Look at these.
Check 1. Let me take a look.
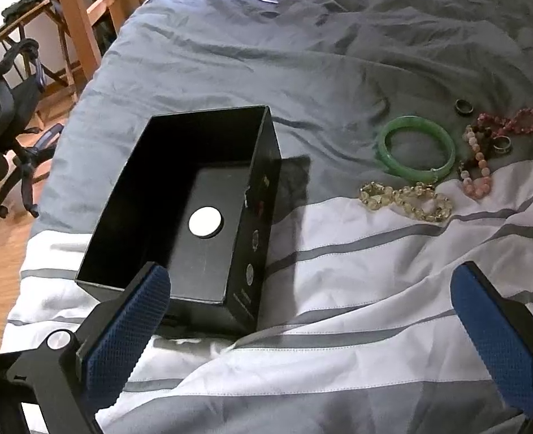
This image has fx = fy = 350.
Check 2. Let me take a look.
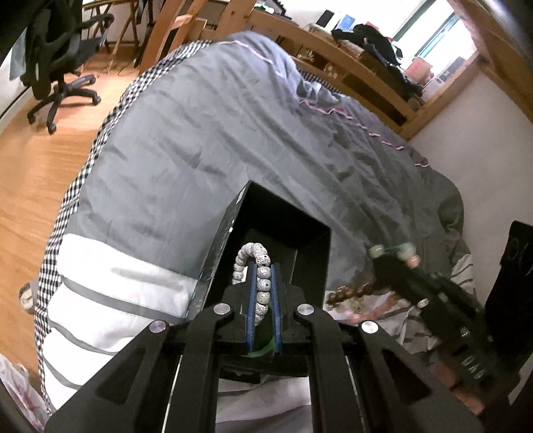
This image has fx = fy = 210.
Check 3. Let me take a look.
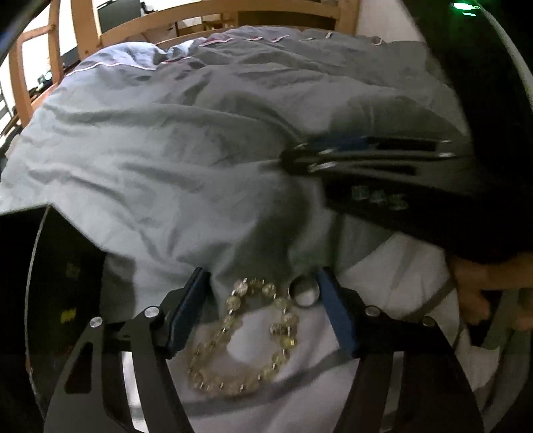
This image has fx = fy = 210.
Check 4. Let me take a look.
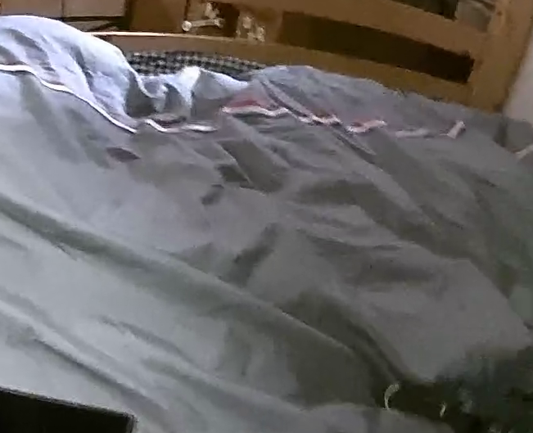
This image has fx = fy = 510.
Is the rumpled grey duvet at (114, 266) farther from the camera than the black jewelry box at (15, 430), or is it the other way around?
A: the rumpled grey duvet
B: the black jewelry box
A

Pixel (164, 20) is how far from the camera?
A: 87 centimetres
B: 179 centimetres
B

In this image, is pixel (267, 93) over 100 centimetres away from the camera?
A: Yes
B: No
B

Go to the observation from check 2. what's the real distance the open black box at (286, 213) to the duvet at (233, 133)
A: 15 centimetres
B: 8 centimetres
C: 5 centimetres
A

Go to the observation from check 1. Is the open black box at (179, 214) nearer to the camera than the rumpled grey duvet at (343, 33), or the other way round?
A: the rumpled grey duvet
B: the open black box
B

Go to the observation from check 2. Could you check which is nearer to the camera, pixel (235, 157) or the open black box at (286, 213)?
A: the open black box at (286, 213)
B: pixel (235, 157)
A

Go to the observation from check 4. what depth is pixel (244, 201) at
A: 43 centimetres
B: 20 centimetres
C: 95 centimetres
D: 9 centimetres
A

